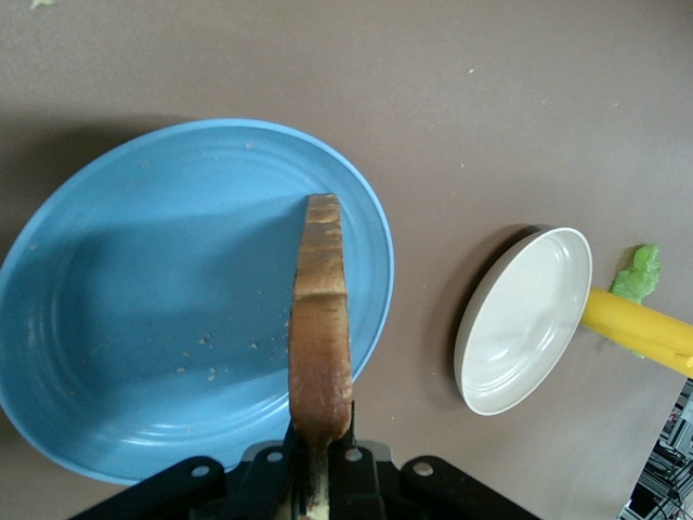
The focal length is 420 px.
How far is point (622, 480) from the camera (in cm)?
110.8
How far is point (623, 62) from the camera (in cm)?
39.5
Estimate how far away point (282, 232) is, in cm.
24.1
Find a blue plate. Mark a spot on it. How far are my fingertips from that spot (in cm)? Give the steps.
Where the fingertips would meet: at (323, 423), depth ≈ 16.4 cm
Blue plate: at (130, 313), depth ≈ 20.8 cm
Ahead = object depth − fingertip depth = 20.8 − 16.4 = 4.4 cm
Right of the fingertips ≈ -9.9 cm
Down from the fingertips ≈ -3.8 cm
Distance = √(ahead² + right² + down²) = √(4.4² + (-9.9)² + (-3.8)²) = 11.5 cm
